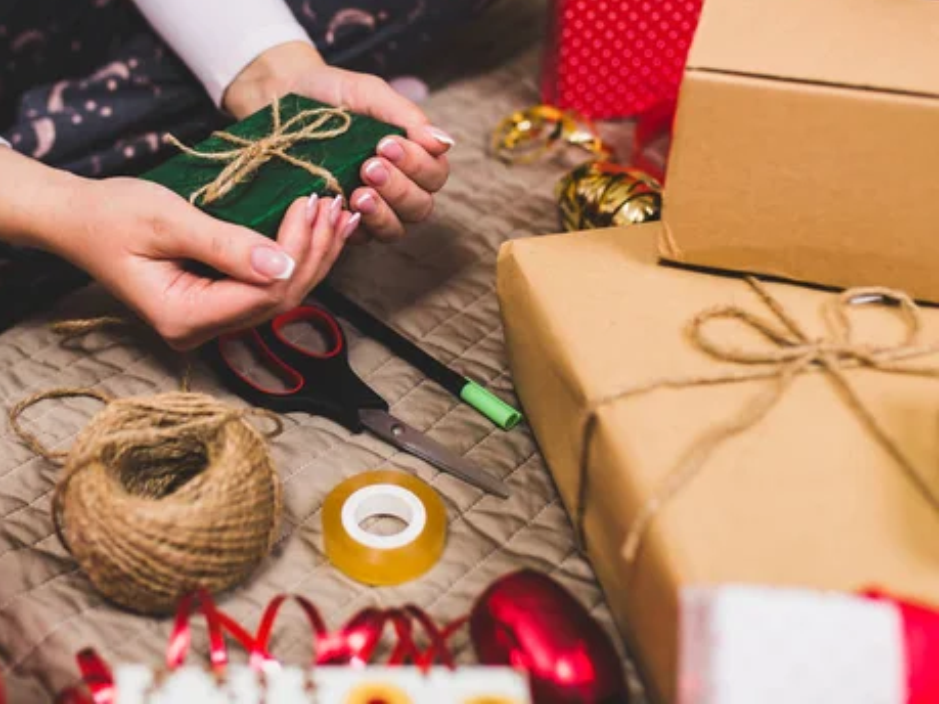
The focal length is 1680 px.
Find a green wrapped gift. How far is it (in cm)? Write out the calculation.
Location: (273, 162)
Opposite edges: (146, 179), (397, 127)
Size in pixels = sqrt((397 - 146)**2 + (179 - 127)**2) = 256 px
True size ~ 13.9 cm
Distance from the camera = focal length * true size / size in pixels = 1680 * 13.9 / 256 = 91.2 cm
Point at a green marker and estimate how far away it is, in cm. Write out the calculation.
Location: (422, 361)
Opposite edges: (316, 289), (516, 424)
Size in pixels = sqrt((516 - 316)**2 + (424 - 289)**2) = 241 px
True size ~ 13.4 cm
Distance from the camera = focal length * true size / size in pixels = 1680 * 13.4 / 241 = 93.4 cm
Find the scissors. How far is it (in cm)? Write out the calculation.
Location: (328, 387)
Opposite edges: (228, 334), (508, 492)
Size in pixels = sqrt((508 - 228)**2 + (492 - 334)**2) = 322 px
True size ~ 17.8 cm
Distance from the camera = focal length * true size / size in pixels = 1680 * 17.8 / 322 = 92.9 cm
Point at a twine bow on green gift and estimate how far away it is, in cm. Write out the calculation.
Location: (269, 150)
Opposite edges: (191, 195), (350, 123)
Size in pixels = sqrt((350 - 191)**2 + (195 - 123)**2) = 175 px
True size ~ 9.5 cm
Distance from the camera = focal length * true size / size in pixels = 1680 * 9.5 / 175 = 91.2 cm
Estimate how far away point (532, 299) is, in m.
0.862
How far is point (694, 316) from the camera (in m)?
0.831
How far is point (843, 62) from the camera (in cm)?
80.7
